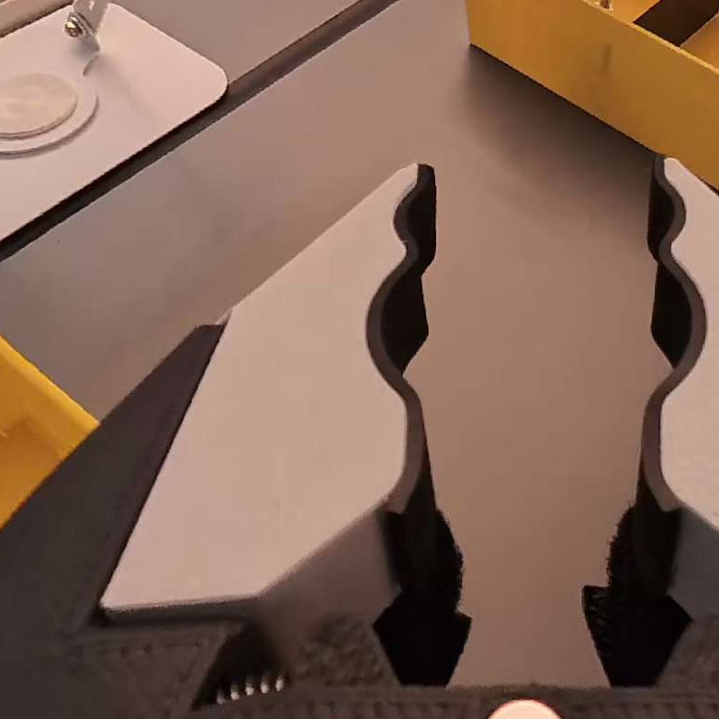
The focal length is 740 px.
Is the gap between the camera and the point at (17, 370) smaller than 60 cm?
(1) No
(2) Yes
(2) Yes

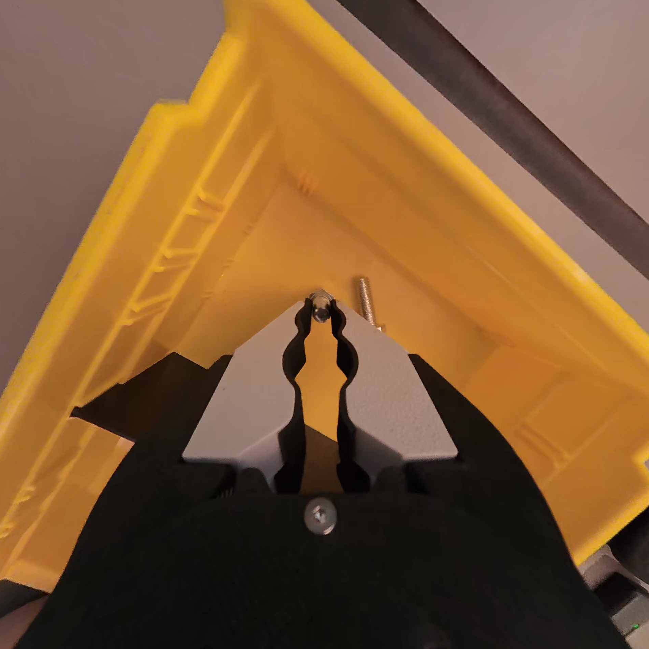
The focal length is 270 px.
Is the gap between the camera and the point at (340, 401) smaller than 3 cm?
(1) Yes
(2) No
(2) No

